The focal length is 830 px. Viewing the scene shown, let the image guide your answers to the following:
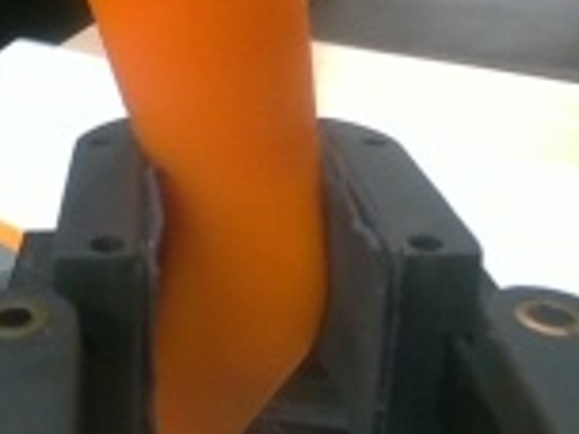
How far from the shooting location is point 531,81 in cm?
49.1

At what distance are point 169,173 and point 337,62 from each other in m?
0.468

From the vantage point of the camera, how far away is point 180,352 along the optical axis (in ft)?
0.308

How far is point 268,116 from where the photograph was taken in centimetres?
8.6

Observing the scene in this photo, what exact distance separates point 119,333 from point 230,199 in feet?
0.068

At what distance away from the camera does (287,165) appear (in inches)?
3.50

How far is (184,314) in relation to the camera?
0.092m

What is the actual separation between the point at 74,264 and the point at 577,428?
4.0 cm

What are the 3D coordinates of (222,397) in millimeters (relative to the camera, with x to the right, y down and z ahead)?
(-8, 20, 94)

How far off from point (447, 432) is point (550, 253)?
0.943ft

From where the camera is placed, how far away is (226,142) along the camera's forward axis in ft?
0.278

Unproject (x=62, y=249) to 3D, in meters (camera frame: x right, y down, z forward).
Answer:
(-0.020, 0.003, 0.072)

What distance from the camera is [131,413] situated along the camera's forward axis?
7.6 cm

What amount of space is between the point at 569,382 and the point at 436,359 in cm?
1.6

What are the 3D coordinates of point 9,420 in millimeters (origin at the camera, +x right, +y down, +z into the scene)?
(-19, 14, 56)

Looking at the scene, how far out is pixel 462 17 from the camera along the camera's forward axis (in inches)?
76.65

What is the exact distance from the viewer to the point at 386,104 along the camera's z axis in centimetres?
49.1
